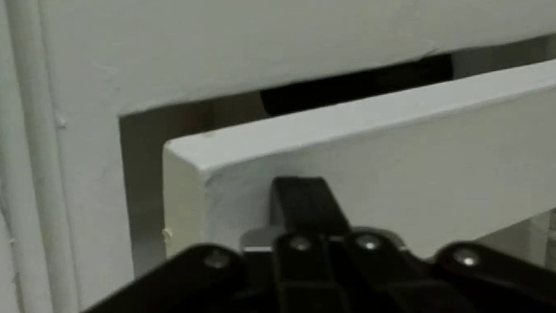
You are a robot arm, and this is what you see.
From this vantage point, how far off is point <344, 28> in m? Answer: 0.238 metres.
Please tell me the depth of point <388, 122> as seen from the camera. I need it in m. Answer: 0.195 metres.
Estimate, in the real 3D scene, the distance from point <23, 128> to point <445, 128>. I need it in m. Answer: 0.135 metres.
